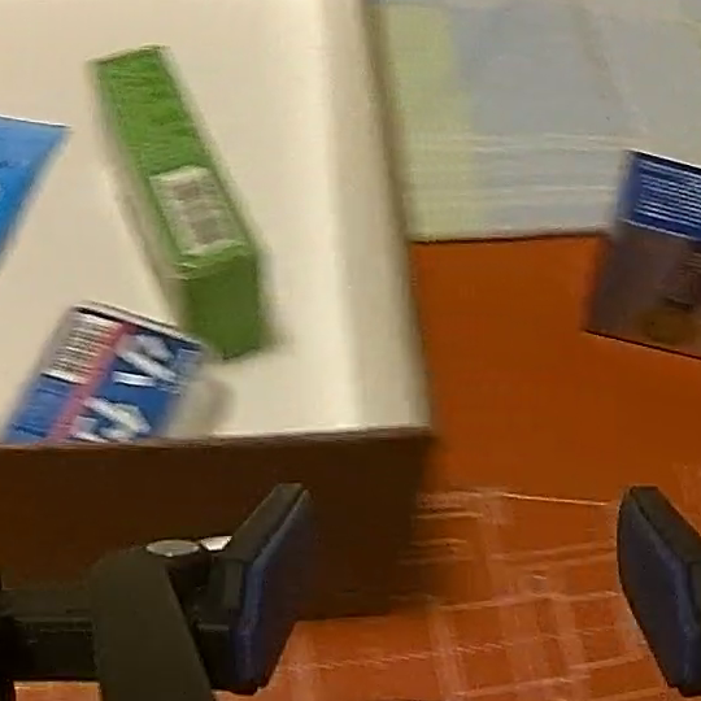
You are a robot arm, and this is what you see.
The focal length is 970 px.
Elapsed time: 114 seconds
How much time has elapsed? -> The elapsed time is 114 seconds.
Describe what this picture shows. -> A gripper's two dark jaws reach toward a white-lined open box or tray holding a green box and blue packages, with another blue and dark package lying to the right on an orange-red surface.
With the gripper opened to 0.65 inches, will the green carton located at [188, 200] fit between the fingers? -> No.
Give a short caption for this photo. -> Gripper near small colourful packages
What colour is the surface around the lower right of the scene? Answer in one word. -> Orange
